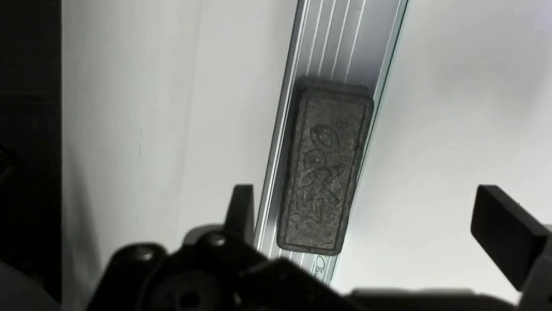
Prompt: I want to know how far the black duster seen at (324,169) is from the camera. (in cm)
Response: It's roughly 27.6 cm from the lens.

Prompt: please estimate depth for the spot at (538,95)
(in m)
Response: Roughly 0.216 m from the viewpoint.

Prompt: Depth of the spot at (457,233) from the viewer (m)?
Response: Looks like 0.259 m.

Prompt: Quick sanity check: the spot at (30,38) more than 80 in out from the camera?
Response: no

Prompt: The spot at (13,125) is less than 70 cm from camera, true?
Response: no

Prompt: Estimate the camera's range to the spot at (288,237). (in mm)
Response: 295 mm, roughly.

